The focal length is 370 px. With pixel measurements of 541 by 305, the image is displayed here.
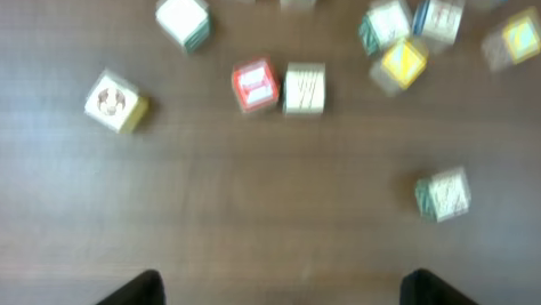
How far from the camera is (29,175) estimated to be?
306 millimetres

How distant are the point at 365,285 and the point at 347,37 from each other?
21.8 centimetres

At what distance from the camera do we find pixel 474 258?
0.323 m

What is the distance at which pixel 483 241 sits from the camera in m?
0.324

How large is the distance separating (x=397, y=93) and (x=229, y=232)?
19.0cm

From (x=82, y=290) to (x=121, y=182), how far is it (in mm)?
92

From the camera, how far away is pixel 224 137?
0.315 metres

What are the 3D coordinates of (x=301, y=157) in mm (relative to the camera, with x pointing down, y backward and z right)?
(4, -318, 27)

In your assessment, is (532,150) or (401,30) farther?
(532,150)

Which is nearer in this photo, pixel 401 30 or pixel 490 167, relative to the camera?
pixel 401 30

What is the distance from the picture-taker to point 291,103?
29.1 centimetres

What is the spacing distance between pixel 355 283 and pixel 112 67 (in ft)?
0.900

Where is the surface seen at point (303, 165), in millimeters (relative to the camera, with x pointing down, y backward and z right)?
(11, -318, 28)

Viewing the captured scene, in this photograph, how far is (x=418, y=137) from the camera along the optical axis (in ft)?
1.064

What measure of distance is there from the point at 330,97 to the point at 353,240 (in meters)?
0.126

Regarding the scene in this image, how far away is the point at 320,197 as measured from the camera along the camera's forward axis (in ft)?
1.043

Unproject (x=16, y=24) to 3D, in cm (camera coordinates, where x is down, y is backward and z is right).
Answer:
(-10.3, -31.0, -20.5)

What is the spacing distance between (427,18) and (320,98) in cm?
11.5

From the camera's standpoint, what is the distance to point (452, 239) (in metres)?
0.322

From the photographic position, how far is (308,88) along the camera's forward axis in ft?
0.957

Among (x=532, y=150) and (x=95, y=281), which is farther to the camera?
(x=532, y=150)
